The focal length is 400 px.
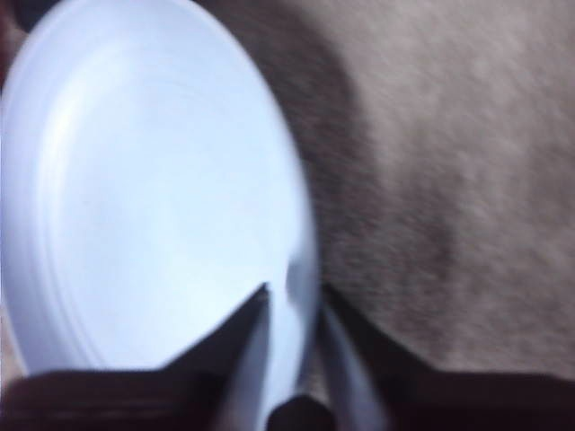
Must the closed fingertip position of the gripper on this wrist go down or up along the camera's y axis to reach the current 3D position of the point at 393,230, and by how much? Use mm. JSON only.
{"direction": "up", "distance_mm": 25}

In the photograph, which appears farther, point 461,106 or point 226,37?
point 226,37

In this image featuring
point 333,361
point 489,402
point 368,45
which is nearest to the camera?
point 489,402

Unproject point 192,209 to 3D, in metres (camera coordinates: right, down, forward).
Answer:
(-0.042, -0.002, 0.168)

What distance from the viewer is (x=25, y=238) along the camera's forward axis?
0.218m

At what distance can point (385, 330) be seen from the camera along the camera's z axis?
131mm

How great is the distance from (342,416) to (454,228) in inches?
2.33

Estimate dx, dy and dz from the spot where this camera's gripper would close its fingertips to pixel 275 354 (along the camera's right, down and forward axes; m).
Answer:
(-0.008, 0.021, 0.022)

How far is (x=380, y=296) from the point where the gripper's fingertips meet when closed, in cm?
2.8

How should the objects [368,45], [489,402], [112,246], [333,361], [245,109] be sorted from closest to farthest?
1. [489,402]
2. [333,361]
3. [368,45]
4. [245,109]
5. [112,246]

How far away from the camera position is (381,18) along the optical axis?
0.404 ft

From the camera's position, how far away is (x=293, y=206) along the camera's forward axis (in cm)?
14.3

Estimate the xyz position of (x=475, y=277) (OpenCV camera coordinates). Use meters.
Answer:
(0.051, 0.018, 0.114)

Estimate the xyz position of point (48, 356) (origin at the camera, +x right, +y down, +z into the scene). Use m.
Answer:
(-0.126, 0.073, 0.208)

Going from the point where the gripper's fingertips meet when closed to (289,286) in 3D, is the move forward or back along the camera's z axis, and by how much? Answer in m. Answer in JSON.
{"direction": "forward", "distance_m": 0.020}

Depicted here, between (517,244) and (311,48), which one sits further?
(311,48)

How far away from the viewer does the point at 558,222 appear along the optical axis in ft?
0.335

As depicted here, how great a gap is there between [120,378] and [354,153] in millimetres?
97

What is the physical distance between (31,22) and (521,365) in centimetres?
27.5

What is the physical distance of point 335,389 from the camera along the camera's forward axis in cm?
10.2

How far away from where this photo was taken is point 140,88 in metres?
0.178

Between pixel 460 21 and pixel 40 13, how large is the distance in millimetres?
216

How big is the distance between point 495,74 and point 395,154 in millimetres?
33

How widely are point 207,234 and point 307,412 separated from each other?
0.250ft

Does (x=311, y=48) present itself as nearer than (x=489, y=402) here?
No

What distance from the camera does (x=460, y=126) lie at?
113 millimetres

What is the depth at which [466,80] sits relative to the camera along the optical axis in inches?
4.38
